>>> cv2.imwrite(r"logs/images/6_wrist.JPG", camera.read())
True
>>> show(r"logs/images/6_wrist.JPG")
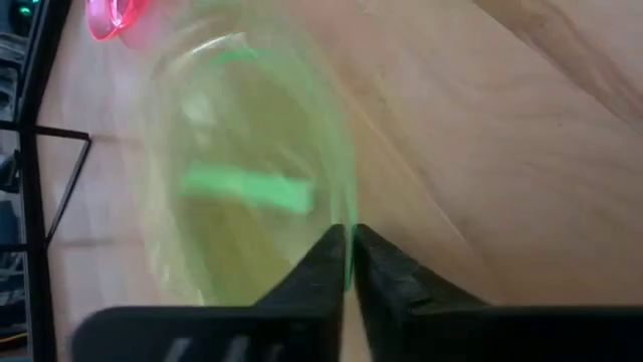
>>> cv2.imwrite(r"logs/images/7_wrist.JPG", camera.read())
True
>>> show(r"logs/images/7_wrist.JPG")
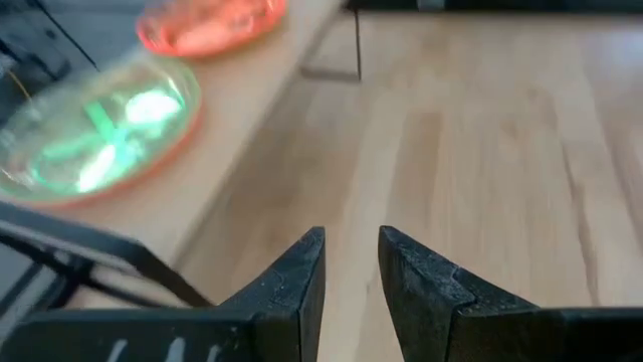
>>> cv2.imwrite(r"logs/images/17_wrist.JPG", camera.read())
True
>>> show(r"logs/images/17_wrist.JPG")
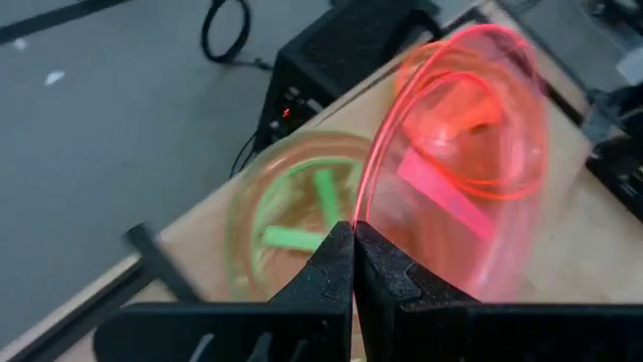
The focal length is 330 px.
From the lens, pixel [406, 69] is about 27.7 centimeters away.
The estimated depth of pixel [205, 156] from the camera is 122.7 centimeters.
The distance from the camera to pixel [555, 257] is 47.0 centimeters.
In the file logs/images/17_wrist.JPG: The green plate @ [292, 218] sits 21.3 centimeters from the camera.
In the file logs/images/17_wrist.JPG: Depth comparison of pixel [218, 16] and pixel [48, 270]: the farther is pixel [218, 16].
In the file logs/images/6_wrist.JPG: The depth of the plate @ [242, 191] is 16.1 centimeters.
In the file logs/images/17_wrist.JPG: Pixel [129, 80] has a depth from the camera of 123.9 centimeters.
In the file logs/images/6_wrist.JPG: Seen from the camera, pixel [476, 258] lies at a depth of 9.1 centimeters.
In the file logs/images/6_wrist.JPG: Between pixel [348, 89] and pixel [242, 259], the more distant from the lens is pixel [242, 259].
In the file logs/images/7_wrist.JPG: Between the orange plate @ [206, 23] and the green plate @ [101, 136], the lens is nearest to the green plate.
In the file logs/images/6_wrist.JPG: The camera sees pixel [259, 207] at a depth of 15.3 centimeters.
